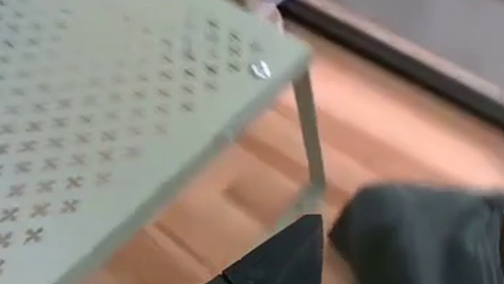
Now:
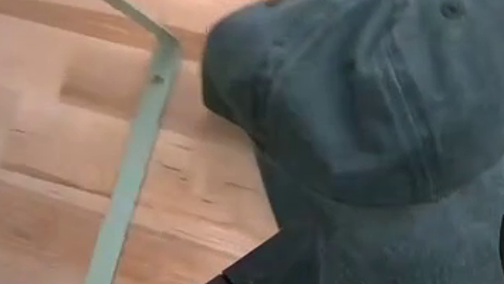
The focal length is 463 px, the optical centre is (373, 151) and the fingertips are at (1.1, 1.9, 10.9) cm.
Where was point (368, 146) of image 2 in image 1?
out of view
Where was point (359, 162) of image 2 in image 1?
out of view
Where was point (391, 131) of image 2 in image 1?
out of view
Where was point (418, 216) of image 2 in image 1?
out of view
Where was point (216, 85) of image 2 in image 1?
[354, 223]
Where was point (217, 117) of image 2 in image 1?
[334, 250]
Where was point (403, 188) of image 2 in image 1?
out of view
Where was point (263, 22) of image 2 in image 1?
[400, 196]
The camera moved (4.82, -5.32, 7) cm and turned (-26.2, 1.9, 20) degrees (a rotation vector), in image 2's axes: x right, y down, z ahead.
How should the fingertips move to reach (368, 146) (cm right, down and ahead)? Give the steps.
Match in image 1: out of view, so can't triangulate
Depth ≈ 20.5 cm
Right of the camera = (x - centre x) × depth / focal length = (368 - 373) × 20.5 / 463 = -0.2 cm
Down from the camera = (y - centre y) × depth / focal length = (146 - 151) × 20.5 / 463 = -0.2 cm
From the fingertips = (right, down, depth) - fingertips = (-0.2, -0.2, 20.5) - (1.1, 1.9, 10.9) = (-1.3, -2.1, 9.6) cm
Would the fingertips close on that exact spot? no
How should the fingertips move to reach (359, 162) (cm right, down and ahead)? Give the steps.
Match in image 1: out of view, so can't triangulate
Depth ≈ 20.7 cm
Right of the camera = (x - centre x) × depth / focal length = (359 - 373) × 20.7 / 463 = -0.6 cm
Down from the camera = (y - centre y) × depth / focal length = (162 - 151) × 20.7 / 463 = 0.5 cm
From the fingertips = (right, down, depth) - fingertips = (-0.6, 0.5, 20.7) - (1.1, 1.9, 10.9) = (-1.7, -1.4, 9.8) cm
Would the fingertips close on that exact spot? no
